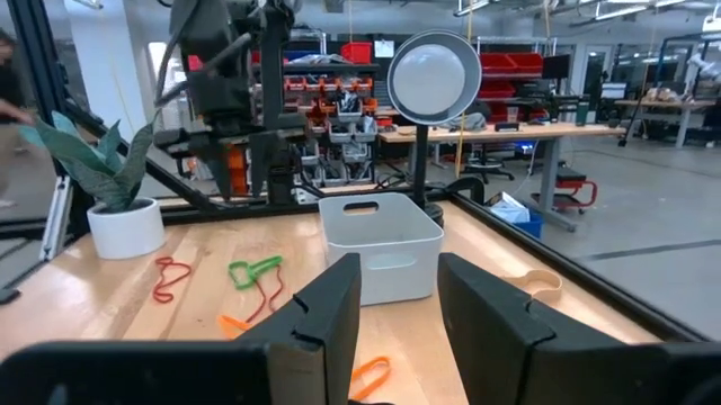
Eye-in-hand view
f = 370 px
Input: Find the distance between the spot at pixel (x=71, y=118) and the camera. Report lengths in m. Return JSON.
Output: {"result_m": 0.609}
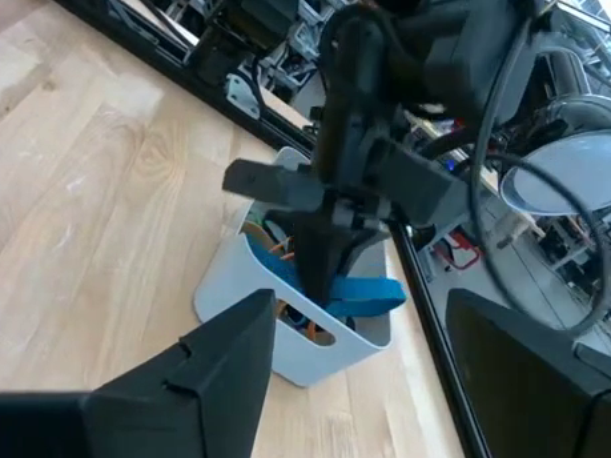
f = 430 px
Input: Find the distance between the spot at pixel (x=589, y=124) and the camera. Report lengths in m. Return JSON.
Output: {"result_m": 0.335}
